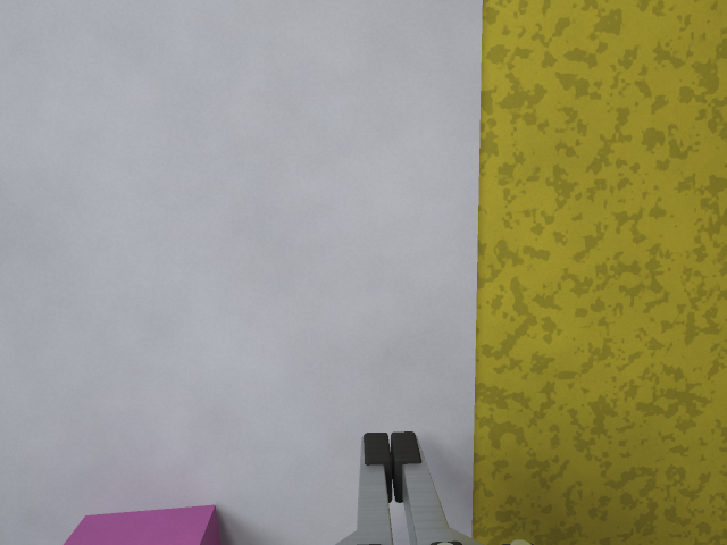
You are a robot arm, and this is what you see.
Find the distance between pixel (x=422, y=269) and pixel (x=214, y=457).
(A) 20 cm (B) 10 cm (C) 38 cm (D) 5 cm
B

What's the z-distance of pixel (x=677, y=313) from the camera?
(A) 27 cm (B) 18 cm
B

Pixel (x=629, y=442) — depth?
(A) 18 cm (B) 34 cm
A

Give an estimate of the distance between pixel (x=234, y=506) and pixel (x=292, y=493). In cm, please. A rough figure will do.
2 cm

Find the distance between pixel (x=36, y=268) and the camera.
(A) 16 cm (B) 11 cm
A

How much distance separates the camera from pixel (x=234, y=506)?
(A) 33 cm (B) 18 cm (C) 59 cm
B

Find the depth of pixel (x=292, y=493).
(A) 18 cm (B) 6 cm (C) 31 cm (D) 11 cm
A

